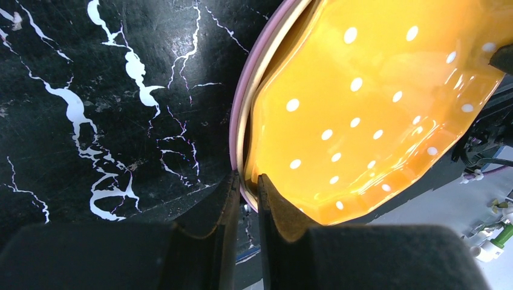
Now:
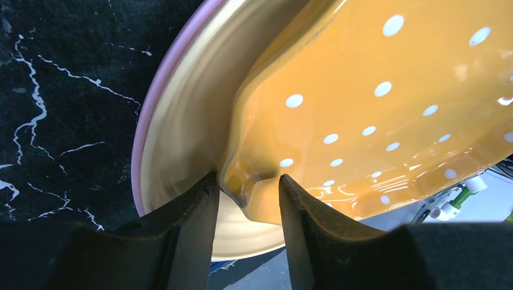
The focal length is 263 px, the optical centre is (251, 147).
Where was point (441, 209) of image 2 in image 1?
[482, 248]
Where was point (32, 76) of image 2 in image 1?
[197, 20]
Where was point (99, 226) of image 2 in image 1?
[196, 163]
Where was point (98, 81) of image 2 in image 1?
[232, 33]
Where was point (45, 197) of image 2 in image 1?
[172, 122]
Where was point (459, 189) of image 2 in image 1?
[501, 227]
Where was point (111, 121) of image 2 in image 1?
[231, 66]
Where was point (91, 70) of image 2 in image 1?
[230, 23]
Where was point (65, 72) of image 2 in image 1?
[215, 21]
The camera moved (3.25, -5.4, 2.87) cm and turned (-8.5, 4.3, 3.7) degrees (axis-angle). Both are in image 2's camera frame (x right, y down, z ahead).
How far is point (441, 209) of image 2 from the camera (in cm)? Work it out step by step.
Same point in image 1: (482, 248)
Lens distortion: small
Without the rotation = (482, 248) rotated by (8.5, -4.3, -3.7) degrees = (445, 188)
Parallax in y = 188 - 209 = -21 px
Pixels from centre = 188 - 147 = 41 px
Depth = (focal length * move down - pixels from centre * move ahead) / parallax = (263 * (-5.4) - 41 * 2.87) / (-21) = (-1420.2 - 117.67) / (-21) = -1537.87 / (-21) = 73.2 cm
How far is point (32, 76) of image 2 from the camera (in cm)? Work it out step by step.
Same point in image 1: (197, 20)
Lens distortion: small
Without the rotation = (197, 20) rotated by (8.5, -4.3, -3.7) degrees = (160, -31)
Parallax in x = 160 - 32 = 128 px
Pixels from centre = 160 - 251 = -91 px
Depth = (focal length * move right - pixels from centre * move ahead) / parallax = (263 * 3.25 - (-91) * 2.87) / 128 = (854.75 - (-261.17)) / 128 = 1115.92 / 128 = 8.7 cm
